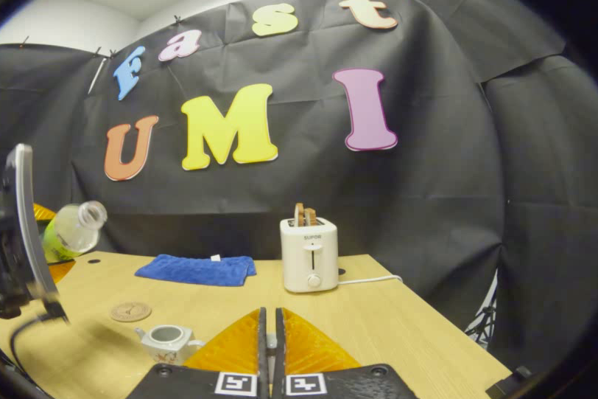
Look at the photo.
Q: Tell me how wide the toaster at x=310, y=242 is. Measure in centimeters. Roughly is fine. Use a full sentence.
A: The true width of the toaster at x=310, y=242 is 12 cm.
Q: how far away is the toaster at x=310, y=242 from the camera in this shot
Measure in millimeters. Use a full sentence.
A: The toaster at x=310, y=242 sits 491 mm from the camera.
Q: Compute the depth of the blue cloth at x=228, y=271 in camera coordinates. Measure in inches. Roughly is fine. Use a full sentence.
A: The distance between the lens and the blue cloth at x=228, y=271 is 27 in.
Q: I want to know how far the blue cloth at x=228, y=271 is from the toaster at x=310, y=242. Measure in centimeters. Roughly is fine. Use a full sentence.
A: Taking depth into account, the blue cloth at x=228, y=271 and the toaster at x=310, y=242 are 29 cm apart.
